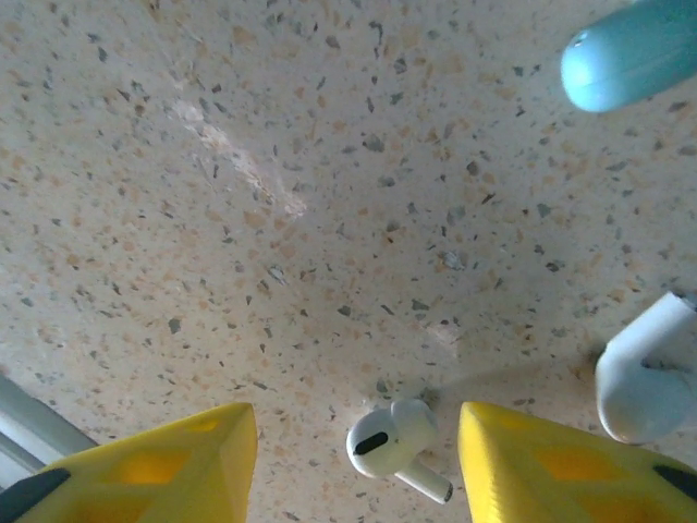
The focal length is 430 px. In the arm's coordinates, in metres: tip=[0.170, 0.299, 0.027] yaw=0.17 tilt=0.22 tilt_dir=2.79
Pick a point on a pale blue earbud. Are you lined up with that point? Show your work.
Pale blue earbud: at (638, 51)
Going straight down, the gripper lands at: (369, 377)
Error right in the picture ≈ 0.043 m
Error up in the picture ≈ 0.072 m
Picture right, in the arm's axes = (cos(yaw), sin(yaw)) = (cos(0.17), sin(0.17)) = (0.986, 0.169)
Picture up, in the arm's axes = (-sin(yaw), cos(yaw)) = (-0.169, 0.986)
Move = error right · picture right + error up · picture up = 0.043 · (0.986, 0.169) + 0.072 · (-0.169, 0.986) = (0.030, 0.078) m
Goal = tip + move = (0.170, 0.299) + (0.030, 0.078) = (0.200, 0.377) m
Distance to move = √(0.030² + 0.078²) = 0.084 m
Lined up (within 0.02 m)? 0.084 ≥ 0.02, so no
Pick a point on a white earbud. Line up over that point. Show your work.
White earbud: at (390, 440)
Going straight down, the gripper lands at: (369, 377)
Error right in the picture ≈ 0.006 m
Error up in the picture ≈ -0.010 m
Picture right, in the arm's axes = (cos(yaw), sin(yaw)) = (cos(0.17), sin(0.17)) = (0.986, 0.169)
Picture up, in the arm's axes = (-sin(yaw), cos(yaw)) = (-0.169, 0.986)
Move = error right · picture right + error up · picture up = 0.006 · (0.986, 0.169) + (-0.010) · (-0.169, 0.986) = (0.008, -0.009) m
Goal = tip + move = (0.170, 0.299) + (0.008, -0.009) = (0.178, 0.290) m
Distance to move = √(0.008² + (-0.009)²) = 0.012 m
Lined up already (within 0.02 m)? 0.012 < 0.02, so yes
